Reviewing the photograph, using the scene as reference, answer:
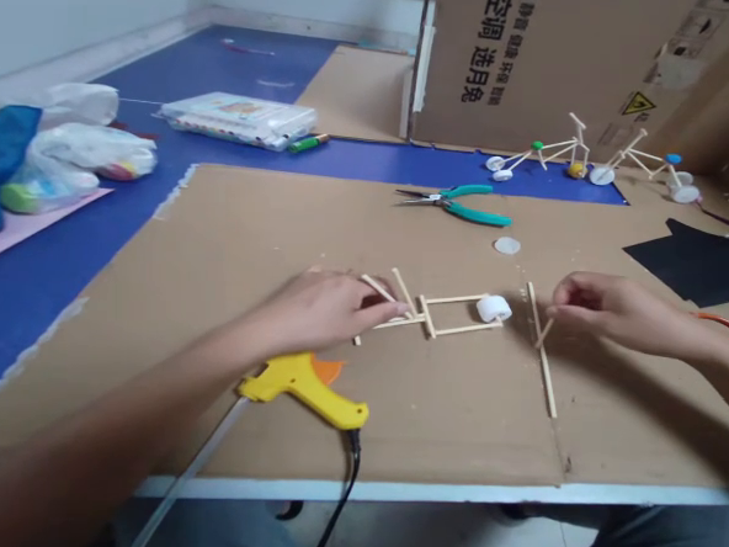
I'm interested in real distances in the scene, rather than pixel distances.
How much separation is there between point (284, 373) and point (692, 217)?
26.26 inches

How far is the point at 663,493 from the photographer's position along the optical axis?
29.1cm

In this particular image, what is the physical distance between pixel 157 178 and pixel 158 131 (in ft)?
0.58

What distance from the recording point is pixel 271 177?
553 millimetres

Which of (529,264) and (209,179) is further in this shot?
(209,179)

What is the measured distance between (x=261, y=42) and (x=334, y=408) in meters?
1.18

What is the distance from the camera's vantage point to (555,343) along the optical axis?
1.260ft

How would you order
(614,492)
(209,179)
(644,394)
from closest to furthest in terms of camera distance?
(614,492) < (644,394) < (209,179)

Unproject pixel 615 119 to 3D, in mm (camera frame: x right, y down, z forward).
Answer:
(435, -356, 585)

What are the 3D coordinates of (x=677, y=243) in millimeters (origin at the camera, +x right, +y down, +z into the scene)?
(452, -57, 489)

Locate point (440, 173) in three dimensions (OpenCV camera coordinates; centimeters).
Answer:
(13.0, -22.4, 62.8)

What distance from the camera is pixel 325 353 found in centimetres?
37.1

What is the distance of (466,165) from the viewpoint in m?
0.64

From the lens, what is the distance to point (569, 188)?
608 millimetres

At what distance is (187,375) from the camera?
0.29 metres

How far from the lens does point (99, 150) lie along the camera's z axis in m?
0.54

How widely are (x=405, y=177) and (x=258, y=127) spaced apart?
26.5 cm

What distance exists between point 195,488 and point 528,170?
0.70 m

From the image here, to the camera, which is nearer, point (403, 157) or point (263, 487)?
point (263, 487)

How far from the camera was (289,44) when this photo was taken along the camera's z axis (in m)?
1.01

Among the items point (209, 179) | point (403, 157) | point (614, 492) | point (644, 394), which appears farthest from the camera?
point (403, 157)

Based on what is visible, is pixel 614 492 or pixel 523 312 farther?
pixel 523 312

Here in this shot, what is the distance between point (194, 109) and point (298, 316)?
1.905 ft
